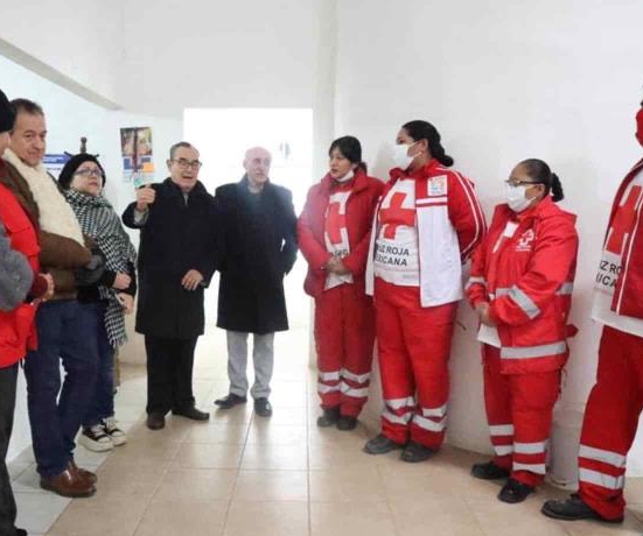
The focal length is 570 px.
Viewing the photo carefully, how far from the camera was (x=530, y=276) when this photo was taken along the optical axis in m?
2.27

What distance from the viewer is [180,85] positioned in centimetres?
415

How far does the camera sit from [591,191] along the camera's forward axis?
2548 mm

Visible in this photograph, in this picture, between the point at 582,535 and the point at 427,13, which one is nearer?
the point at 582,535

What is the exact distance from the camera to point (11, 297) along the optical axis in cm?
169

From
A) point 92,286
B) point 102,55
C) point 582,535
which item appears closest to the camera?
point 582,535

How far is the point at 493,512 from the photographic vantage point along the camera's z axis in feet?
7.64

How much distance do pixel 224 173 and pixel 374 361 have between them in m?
2.98

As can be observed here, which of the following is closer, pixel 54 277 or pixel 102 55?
pixel 54 277

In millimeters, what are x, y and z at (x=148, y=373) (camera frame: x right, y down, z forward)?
(-942, 576, 3168)

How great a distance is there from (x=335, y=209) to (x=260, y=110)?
60.6 inches

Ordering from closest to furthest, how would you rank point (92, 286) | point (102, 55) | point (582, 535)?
point (582, 535) < point (92, 286) < point (102, 55)

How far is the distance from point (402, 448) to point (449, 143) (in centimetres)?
156

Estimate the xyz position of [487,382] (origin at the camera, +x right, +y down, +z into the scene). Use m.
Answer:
(0.74, 0.51, 2.57)

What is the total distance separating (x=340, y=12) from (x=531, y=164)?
1679mm

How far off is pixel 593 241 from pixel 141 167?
305 cm

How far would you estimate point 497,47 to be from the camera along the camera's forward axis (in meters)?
2.71

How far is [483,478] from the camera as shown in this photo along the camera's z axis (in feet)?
8.58

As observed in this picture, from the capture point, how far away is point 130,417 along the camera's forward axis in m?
3.31

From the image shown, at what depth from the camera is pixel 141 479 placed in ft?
8.43

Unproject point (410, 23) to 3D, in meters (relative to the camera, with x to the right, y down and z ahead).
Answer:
(0.46, -1.28, 2.97)

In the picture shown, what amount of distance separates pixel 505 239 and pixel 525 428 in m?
0.79

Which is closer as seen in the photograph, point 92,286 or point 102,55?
point 92,286
